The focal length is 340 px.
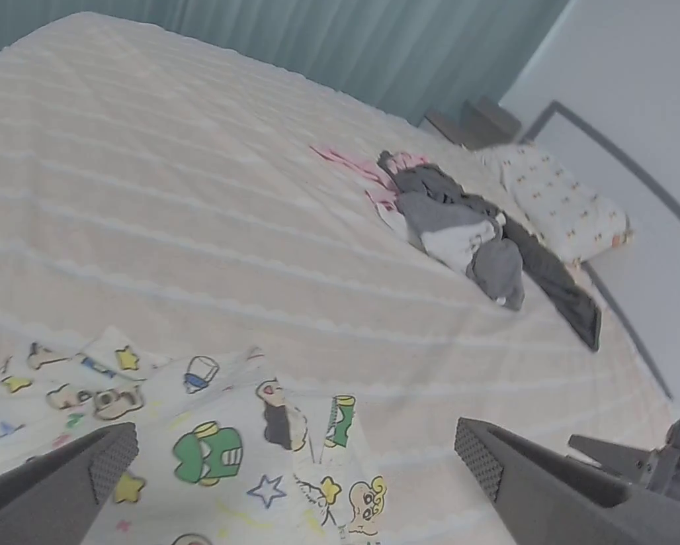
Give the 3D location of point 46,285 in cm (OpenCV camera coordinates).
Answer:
(-26.9, 1.4, 24.8)

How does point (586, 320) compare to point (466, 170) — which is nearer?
point (586, 320)

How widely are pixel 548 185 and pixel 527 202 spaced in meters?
0.17

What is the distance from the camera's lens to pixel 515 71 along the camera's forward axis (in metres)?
1.67

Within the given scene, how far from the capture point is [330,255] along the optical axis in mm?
493

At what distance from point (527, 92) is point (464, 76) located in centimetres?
37.0

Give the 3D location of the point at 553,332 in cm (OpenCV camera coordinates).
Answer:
(49.1, 13.9, 72.6)

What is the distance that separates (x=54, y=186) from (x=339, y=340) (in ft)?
1.28

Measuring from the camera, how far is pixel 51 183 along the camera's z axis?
0.32 m

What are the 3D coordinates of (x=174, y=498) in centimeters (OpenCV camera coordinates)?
(-9.9, 14.3, 17.6)

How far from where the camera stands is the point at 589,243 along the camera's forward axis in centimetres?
112.6

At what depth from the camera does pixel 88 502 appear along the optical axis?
0.06 metres

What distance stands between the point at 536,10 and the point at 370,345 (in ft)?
6.59

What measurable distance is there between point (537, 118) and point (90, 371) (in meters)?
2.02

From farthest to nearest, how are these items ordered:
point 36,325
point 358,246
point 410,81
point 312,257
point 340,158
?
point 410,81
point 340,158
point 358,246
point 312,257
point 36,325

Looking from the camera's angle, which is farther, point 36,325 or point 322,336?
point 322,336

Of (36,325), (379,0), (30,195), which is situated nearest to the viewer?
(36,325)

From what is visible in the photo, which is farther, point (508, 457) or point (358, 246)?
point (358, 246)

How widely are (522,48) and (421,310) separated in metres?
1.87

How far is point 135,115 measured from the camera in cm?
48.7

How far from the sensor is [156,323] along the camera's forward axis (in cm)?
29.1

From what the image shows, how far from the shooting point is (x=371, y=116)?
1.16 metres

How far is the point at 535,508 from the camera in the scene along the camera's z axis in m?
0.06
